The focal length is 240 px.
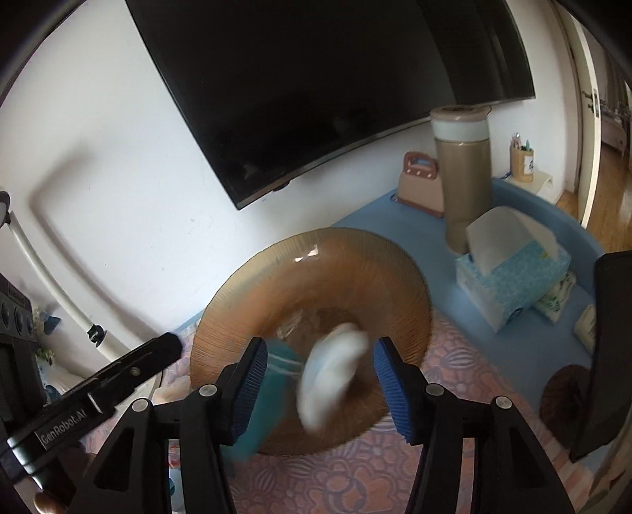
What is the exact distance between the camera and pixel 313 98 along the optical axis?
0.237 m

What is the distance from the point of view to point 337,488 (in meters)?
0.168

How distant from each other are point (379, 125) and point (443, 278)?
0.756 ft

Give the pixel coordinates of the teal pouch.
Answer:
[273, 391]

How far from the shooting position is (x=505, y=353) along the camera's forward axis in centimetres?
19.5

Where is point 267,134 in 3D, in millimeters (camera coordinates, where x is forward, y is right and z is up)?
(245, -58, 170)

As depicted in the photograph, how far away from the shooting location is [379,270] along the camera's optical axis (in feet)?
0.910

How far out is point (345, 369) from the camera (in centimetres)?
21.8

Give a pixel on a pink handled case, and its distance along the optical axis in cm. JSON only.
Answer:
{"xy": [418, 182], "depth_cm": 37.0}

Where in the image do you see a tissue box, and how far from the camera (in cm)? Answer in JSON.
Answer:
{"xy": [513, 280], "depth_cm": 19.5}

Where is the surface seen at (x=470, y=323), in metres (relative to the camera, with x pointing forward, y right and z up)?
(0.241, 0.177, -0.051)

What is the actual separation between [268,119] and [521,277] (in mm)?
331

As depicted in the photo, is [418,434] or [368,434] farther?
[368,434]

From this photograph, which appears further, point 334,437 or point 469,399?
point 469,399

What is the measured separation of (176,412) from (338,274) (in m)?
0.278

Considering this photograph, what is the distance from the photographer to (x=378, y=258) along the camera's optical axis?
275 mm

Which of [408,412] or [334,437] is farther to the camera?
[334,437]

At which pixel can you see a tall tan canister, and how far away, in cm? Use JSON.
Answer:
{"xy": [462, 169], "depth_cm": 21.7}

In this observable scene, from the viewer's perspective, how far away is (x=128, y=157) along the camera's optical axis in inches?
9.81

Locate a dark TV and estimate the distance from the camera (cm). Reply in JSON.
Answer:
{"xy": [316, 87], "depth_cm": 22.9}

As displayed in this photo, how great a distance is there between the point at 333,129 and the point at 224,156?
0.461ft

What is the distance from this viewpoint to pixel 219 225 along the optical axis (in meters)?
0.381
